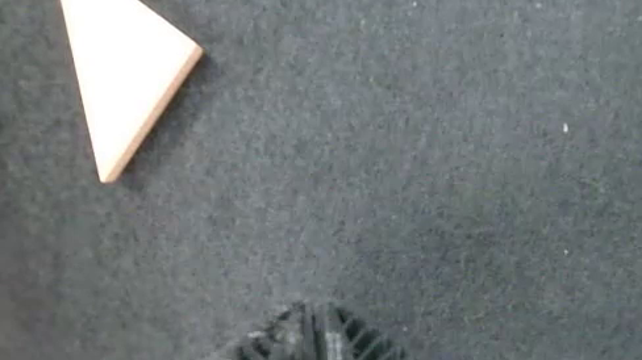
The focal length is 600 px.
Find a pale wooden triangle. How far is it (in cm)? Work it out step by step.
Pixel: (112, 57)
Edge pixels: (72, 60), (185, 35)
Span in pixels = √((185 - 72)² + (60 - 35)²) = 116 px
True span ≈ 2.3 cm
Depth = focal length · true span / span in pixels = 600 · 2.3 / 116 = 11.9 cm
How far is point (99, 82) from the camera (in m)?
0.121
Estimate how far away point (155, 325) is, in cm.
13.6
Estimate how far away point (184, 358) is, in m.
0.138
